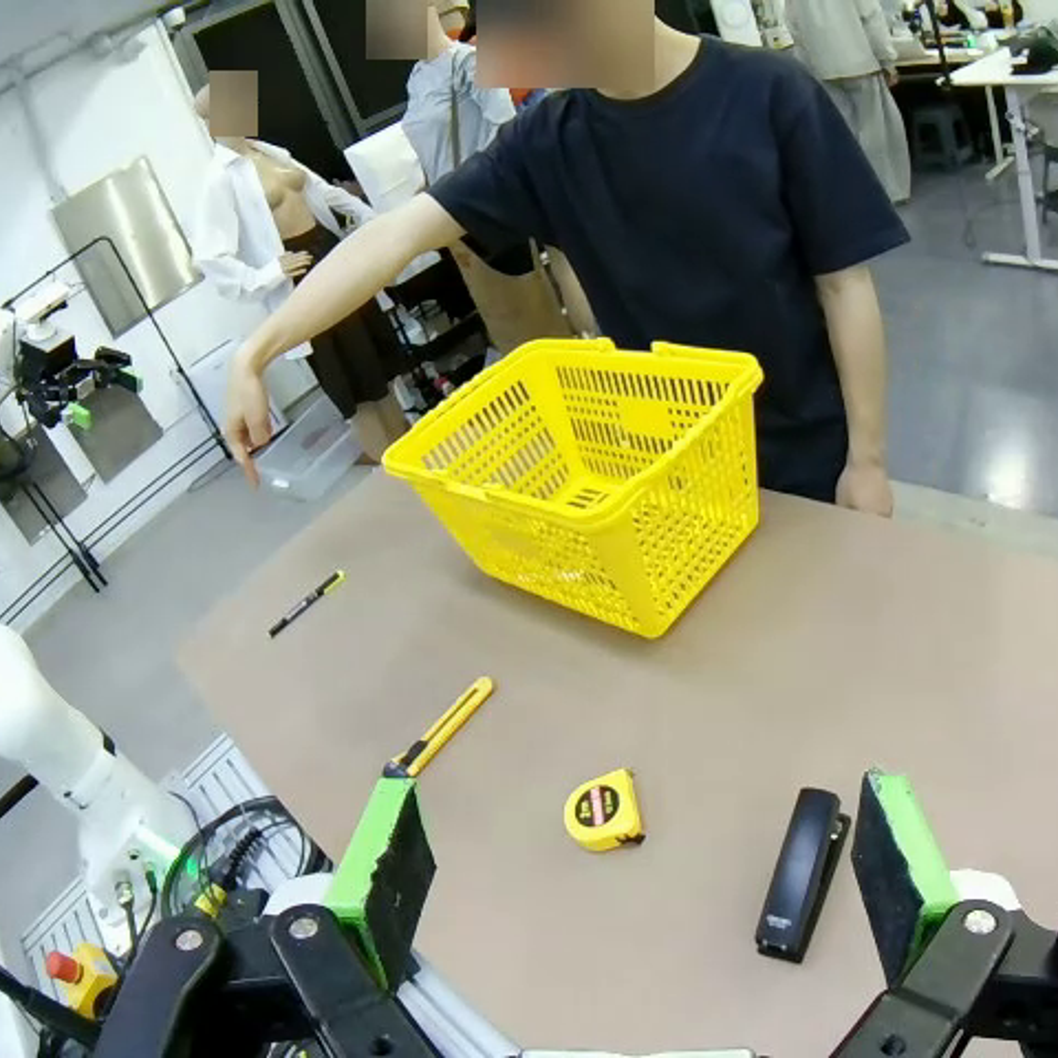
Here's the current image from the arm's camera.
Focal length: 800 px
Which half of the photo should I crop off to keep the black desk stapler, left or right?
Left.
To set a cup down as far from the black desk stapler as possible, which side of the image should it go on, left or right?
Left.
